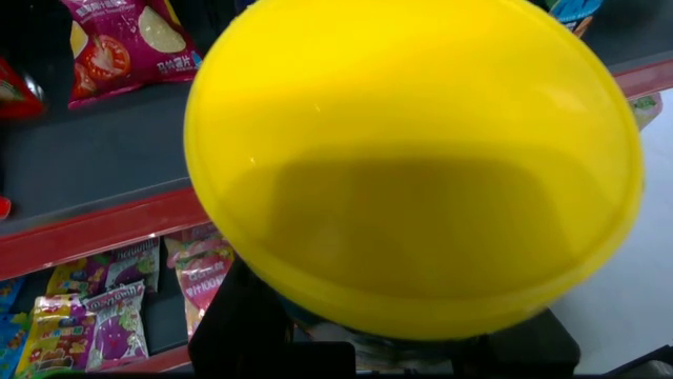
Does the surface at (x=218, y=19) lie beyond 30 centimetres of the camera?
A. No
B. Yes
B. Yes
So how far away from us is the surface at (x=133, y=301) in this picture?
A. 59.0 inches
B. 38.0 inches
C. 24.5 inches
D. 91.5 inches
C. 24.5 inches
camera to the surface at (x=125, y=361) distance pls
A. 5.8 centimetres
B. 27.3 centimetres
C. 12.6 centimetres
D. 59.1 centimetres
D. 59.1 centimetres
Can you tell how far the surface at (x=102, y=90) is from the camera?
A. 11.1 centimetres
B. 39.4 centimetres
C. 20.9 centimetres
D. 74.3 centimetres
B. 39.4 centimetres
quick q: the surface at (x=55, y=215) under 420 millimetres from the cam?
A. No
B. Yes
B. Yes
